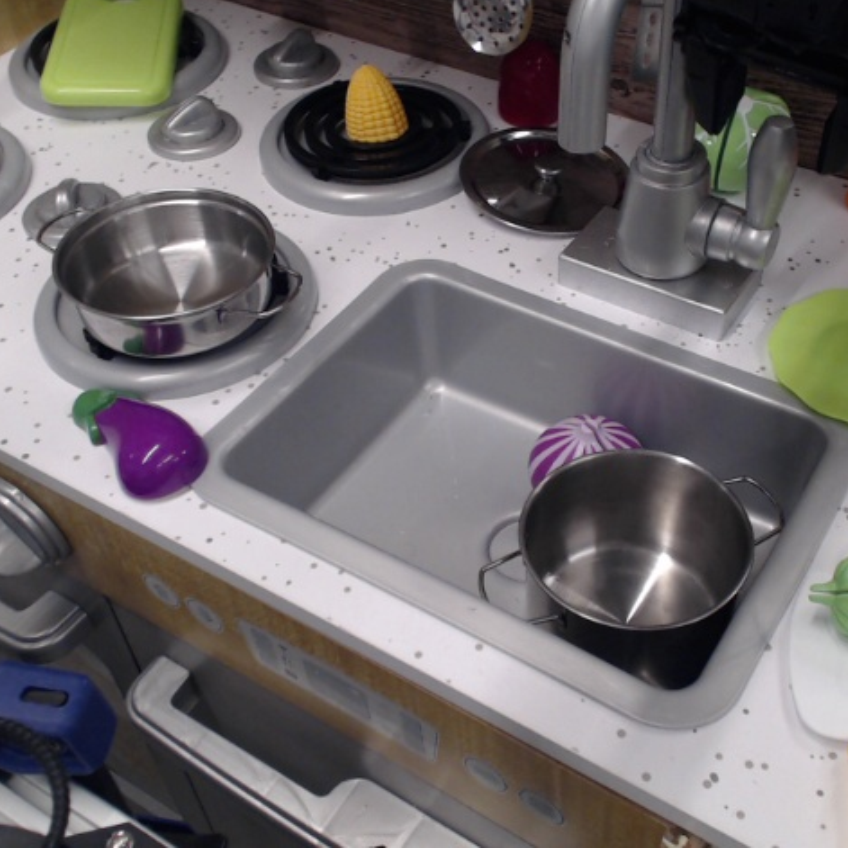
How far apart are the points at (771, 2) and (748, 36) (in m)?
0.04
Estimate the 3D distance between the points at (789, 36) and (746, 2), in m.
0.02
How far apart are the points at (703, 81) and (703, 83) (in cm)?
0.1
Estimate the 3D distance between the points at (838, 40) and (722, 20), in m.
0.05
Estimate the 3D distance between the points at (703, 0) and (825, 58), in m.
0.05
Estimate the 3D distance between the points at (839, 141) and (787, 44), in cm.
5.0
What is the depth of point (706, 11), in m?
0.44
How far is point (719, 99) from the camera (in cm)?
46.6
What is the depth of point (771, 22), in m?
0.41
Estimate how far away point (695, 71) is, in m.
0.45
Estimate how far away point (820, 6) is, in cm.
39.3
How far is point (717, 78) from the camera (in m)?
0.45
